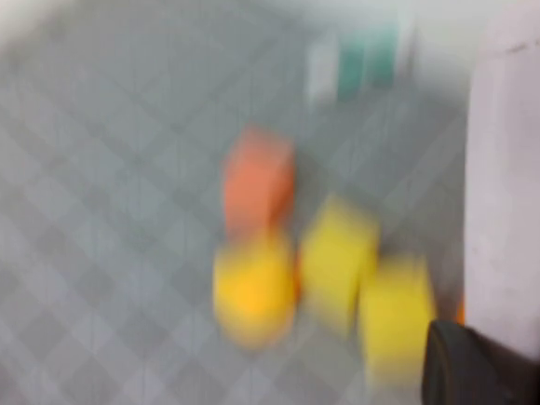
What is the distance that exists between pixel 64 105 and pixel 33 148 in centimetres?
5.3

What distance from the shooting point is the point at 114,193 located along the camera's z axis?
447mm

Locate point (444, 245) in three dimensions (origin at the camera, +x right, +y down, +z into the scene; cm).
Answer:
(12.3, 3.0, 39.6)

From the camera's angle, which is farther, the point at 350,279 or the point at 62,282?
the point at 62,282

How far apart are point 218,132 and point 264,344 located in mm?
195

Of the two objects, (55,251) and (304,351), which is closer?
(304,351)

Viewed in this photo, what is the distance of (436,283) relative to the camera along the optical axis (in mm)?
378

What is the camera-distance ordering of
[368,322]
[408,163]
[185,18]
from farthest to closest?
1. [185,18]
2. [408,163]
3. [368,322]

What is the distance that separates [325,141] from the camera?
0.465 metres

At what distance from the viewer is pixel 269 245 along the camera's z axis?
15.71 inches

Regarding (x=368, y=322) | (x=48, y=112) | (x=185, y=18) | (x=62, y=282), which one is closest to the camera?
(x=368, y=322)

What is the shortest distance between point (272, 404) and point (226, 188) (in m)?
0.170

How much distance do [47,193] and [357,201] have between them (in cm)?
24.4

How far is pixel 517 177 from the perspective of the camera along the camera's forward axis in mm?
77

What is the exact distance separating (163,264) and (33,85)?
24.8 centimetres

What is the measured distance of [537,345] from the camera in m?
0.093

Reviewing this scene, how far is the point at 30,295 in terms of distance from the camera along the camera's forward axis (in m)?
0.395

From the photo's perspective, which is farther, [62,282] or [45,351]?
[62,282]

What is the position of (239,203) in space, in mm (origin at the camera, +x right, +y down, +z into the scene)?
(-23, 1, 419)

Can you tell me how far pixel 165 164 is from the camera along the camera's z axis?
0.462 metres

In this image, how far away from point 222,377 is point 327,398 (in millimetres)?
65

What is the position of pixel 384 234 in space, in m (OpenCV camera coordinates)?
(0.082, 0.023, 0.405)

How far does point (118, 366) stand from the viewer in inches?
14.09
